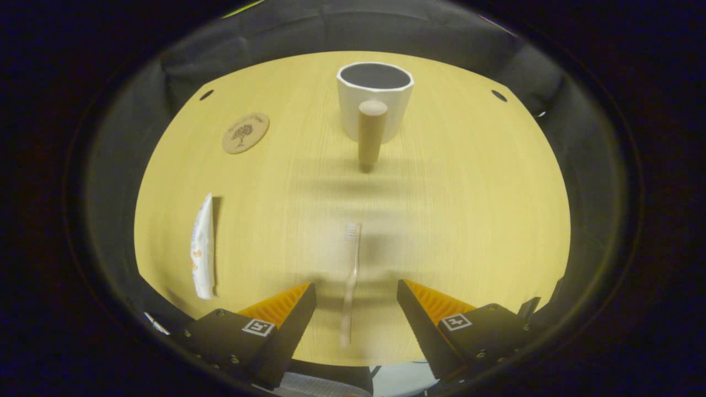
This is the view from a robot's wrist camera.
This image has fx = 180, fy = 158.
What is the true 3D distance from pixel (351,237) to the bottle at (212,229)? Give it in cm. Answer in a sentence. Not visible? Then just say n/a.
n/a
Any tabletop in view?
yes
